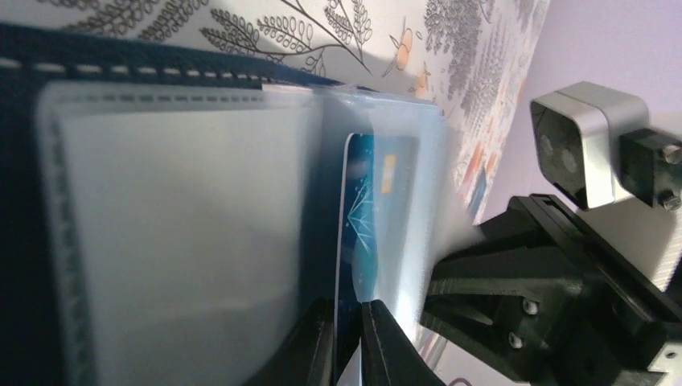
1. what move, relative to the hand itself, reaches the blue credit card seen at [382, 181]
10 mm right, 28 mm up and 31 mm forward, gripper frame.
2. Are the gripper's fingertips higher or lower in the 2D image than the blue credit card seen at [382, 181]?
In the 2D image, the gripper's fingertips appear lower than the blue credit card seen at [382, 181].
